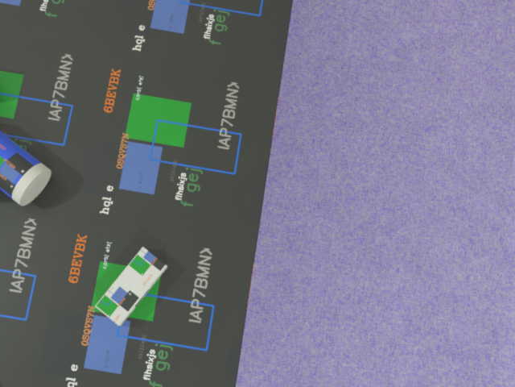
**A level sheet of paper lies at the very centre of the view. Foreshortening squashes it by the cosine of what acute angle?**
about 13 degrees

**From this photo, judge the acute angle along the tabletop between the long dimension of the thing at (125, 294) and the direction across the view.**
about 53 degrees

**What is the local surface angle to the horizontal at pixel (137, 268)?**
about 0 degrees

